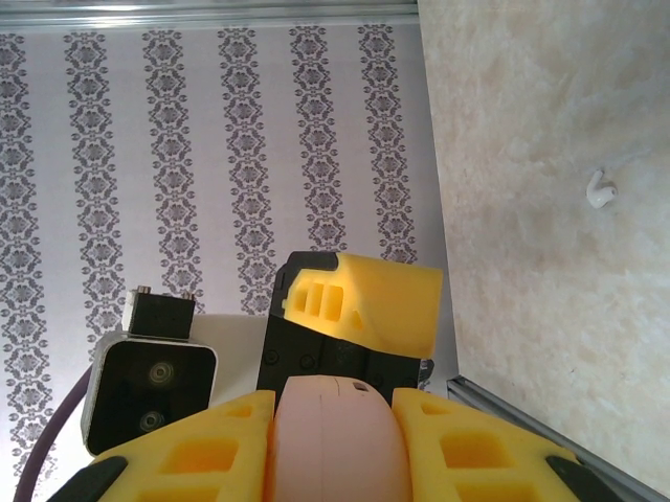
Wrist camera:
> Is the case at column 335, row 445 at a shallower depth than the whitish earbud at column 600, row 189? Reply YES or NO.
YES
